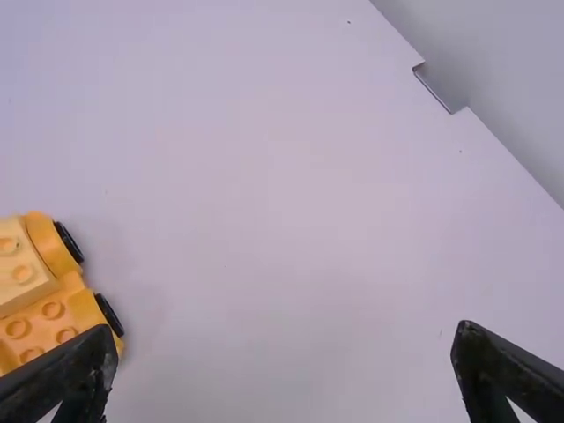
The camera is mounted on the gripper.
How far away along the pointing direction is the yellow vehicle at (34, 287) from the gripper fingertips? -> 5.9 cm
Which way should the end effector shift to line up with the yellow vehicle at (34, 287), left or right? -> Left
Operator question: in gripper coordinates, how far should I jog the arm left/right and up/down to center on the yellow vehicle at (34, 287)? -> Left: 11.8 cm, then down: 2.8 cm
